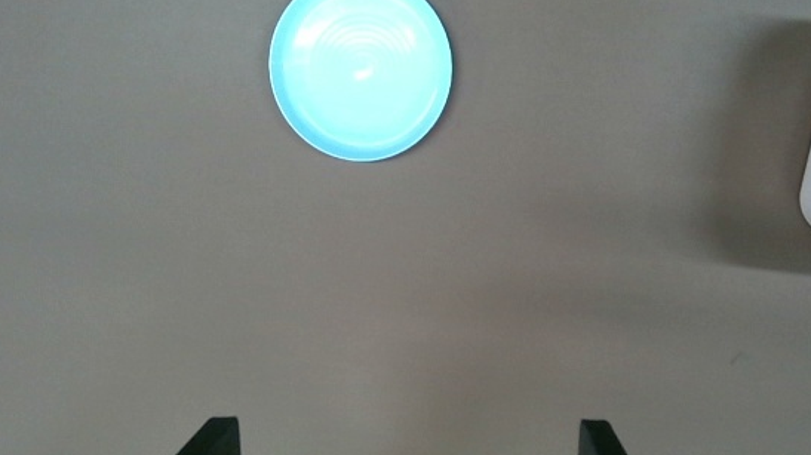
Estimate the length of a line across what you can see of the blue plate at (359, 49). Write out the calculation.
Physical span ≈ 18.5 cm
Edge pixels: (295, 130), (425, 0)
Span in the image = sqrt((425 - 295)^2 + (130 - 0)^2) = 184 px
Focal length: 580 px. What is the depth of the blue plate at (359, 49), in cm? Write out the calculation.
Depth = focal length * physical span / span in the image = 580 * 18.5 / 184 = 58.3 cm
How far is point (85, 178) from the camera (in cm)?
63.2
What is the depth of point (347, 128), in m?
0.60
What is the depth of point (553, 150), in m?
0.60
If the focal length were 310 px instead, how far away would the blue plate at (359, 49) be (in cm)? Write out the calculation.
Depth = focal length * physical span / span in the image = 310 * 18.5 / 184 = 31.2 cm
